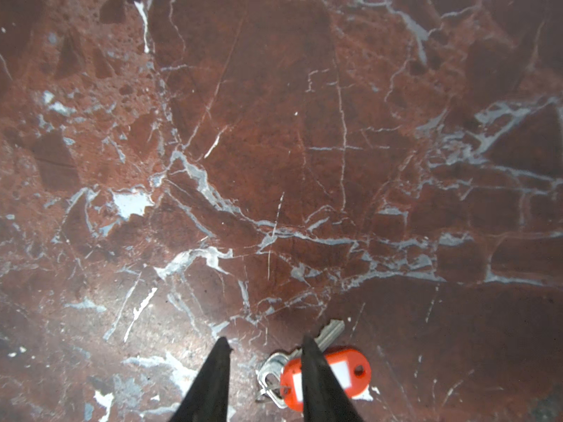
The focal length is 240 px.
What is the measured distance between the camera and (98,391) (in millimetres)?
120

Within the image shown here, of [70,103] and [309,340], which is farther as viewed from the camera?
[70,103]

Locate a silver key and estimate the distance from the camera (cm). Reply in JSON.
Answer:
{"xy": [332, 331], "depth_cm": 13.1}

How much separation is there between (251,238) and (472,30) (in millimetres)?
163

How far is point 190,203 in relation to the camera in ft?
0.413

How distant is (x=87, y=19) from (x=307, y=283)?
18.2cm

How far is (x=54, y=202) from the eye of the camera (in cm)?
12.0

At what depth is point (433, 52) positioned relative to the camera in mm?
139

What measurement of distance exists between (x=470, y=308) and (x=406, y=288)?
1.45 inches

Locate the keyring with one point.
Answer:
[346,373]

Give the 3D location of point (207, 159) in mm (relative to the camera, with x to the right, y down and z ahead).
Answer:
(-41, -26, 127)

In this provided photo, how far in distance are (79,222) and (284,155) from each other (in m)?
0.116

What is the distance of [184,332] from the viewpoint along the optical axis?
0.408 feet

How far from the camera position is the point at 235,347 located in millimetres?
126

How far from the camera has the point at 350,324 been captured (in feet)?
0.434

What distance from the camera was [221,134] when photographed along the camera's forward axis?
12.8 centimetres

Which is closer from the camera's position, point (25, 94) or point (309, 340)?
point (309, 340)

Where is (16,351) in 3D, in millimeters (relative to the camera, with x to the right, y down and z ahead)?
(-144, 71, 116)
